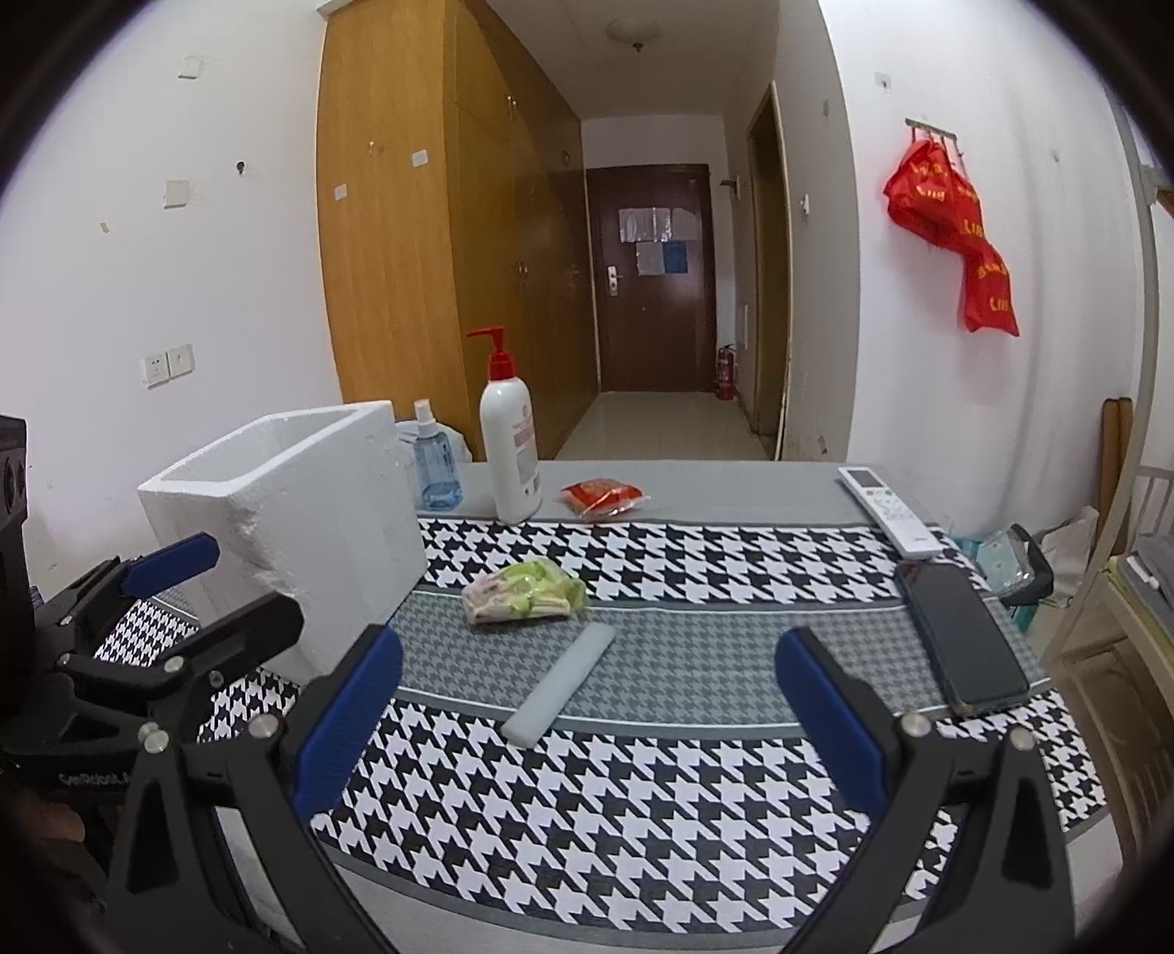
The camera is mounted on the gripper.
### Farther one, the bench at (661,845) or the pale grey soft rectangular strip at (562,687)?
The pale grey soft rectangular strip.

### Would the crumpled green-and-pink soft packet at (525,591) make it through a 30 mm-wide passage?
No.

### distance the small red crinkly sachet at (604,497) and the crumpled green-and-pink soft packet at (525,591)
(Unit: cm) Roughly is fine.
15 cm.

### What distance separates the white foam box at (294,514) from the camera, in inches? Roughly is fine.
9 in.

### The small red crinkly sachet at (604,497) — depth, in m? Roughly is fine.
0.44 m.

